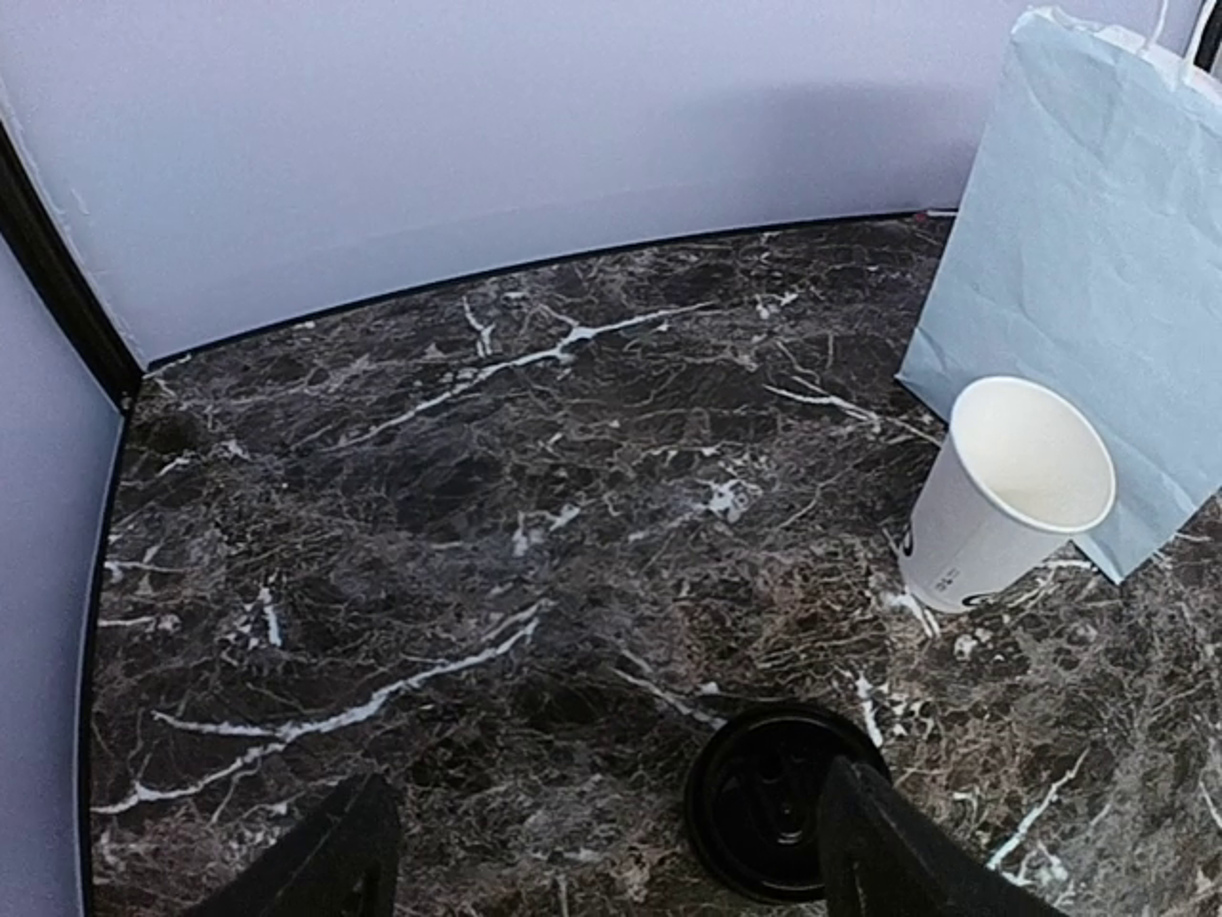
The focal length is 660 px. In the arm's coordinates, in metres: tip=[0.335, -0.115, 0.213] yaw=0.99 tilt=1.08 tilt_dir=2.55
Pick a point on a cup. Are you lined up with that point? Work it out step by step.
Cup: at (1020, 482)
Going straight down, the gripper lands at: (605, 868)
Error right in the picture ~ 0.222 m
Error up in the picture ~ 0.159 m
Picture right, in the arm's axes = (cos(yaw), sin(yaw)) = (cos(0.99), sin(0.99)) = (0.549, 0.836)
Picture up, in the arm's axes = (-sin(yaw), cos(yaw)) = (-0.836, 0.549)
Move = error right * picture right + error up * picture up = 0.222 * (0.549, 0.836) + 0.159 * (-0.836, 0.549) = (-0.011, 0.273) m
Goal = tip + move = (0.335, -0.115) + (-0.011, 0.273) = (0.324, 0.158) m
Distance to move = sqrt((-0.011)**2 + 0.273**2) = 0.273 m
Lined up (within 0.02 m)? 0.273 >= 0.02, so no
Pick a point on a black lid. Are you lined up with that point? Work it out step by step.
Black lid: at (757, 778)
Going straight down, the gripper lands at: (605, 868)
Error right in the picture ~ 0.066 m
Error up in the picture ~ 0.036 m
Picture right, in the arm's axes = (cos(yaw), sin(yaw)) = (cos(0.99), sin(0.99)) = (0.549, 0.836)
Picture up, in the arm's axes = (-sin(yaw), cos(yaw)) = (-0.836, 0.549)
Move = error right * picture right + error up * picture up = 0.066 * (0.549, 0.836) + 0.036 * (-0.836, 0.549) = (0.006, 0.075) m
Goal = tip + move = (0.335, -0.115) + (0.006, 0.075) = (0.341, -0.040) m
Distance to move = sqrt(0.006**2 + 0.075**2) = 0.075 m
Lined up (within 0.02 m)? 0.075 >= 0.02, so no
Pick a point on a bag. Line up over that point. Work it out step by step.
Bag: at (1079, 276)
Going straight down, the gripper lands at: (605, 868)
Error right in the picture ~ 0.241 m
Error up in the picture ~ 0.217 m
Picture right, in the arm's axes = (cos(yaw), sin(yaw)) = (cos(0.99), sin(0.99)) = (0.549, 0.836)
Picture up, in the arm's axes = (-sin(yaw), cos(yaw)) = (-0.836, 0.549)
Move = error right * picture right + error up * picture up = 0.241 * (0.549, 0.836) + 0.217 * (-0.836, 0.549) = (-0.049, 0.321) m
Goal = tip + move = (0.335, -0.115) + (-0.049, 0.321) = (0.286, 0.206) m
Distance to move = sqrt((-0.049)**2 + 0.321**2) = 0.325 m
Lined up before moving (within 0.02 m)? 0.325 >= 0.02, so no
